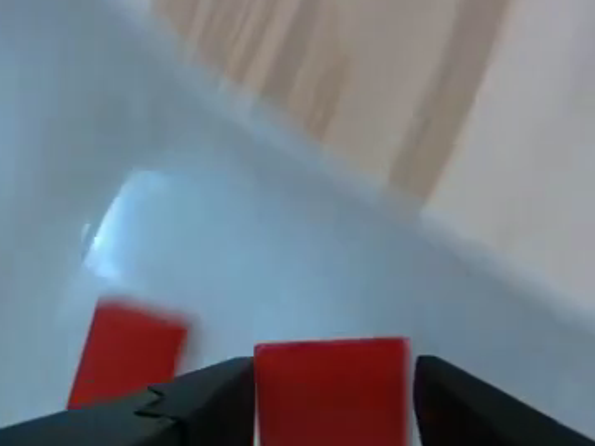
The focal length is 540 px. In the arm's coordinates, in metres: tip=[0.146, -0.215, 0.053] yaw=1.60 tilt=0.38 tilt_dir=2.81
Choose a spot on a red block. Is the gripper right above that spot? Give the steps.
Red block: at (333, 392)
Going straight down, the gripper lands at: (334, 382)
Gap right in the picture ≈ -0.003 m
Gap up in the picture ≈ 0.001 m
Picture right, in the arm's axes = (cos(yaw), sin(yaw)) = (cos(1.60), sin(1.60)) = (-0.029, 1.000)
Picture up, in the arm's axes = (-sin(yaw), cos(yaw)) = (-1.000, -0.029)
Move = gap right · picture right + gap up · picture up = -0.003 · (-0.029, 1.000) + 0.001 · (-1.000, -0.029) = (-0.001, -0.003) m
New position = tip + move = (0.146, -0.215) + (-0.001, -0.003) = (0.145, -0.218) m
Length of the move = √((-0.001)² + (-0.003)²) = 0.003 m
Lined up (within 0.02 m)? 0.003 < 0.02, so yes
